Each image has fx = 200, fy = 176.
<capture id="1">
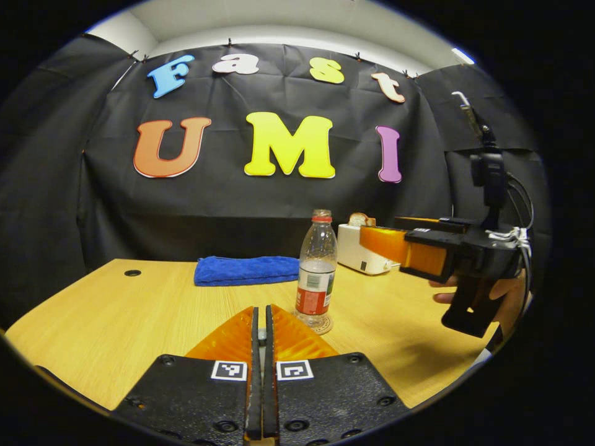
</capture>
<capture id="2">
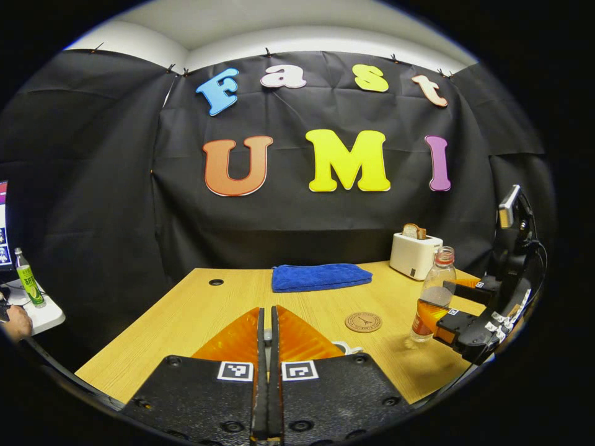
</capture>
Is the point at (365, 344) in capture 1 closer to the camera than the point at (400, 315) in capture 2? yes
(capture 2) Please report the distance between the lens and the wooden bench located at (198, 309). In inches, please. 16.7 inches
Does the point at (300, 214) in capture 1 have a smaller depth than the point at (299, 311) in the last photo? no
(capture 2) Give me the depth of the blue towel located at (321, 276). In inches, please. 24.8 inches
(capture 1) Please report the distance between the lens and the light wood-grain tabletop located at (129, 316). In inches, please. 8.6 inches
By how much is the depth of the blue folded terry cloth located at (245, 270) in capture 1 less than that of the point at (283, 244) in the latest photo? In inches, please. 10.3 inches
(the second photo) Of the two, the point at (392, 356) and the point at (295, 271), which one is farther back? the point at (295, 271)
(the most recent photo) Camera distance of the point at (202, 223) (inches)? 29.6 inches
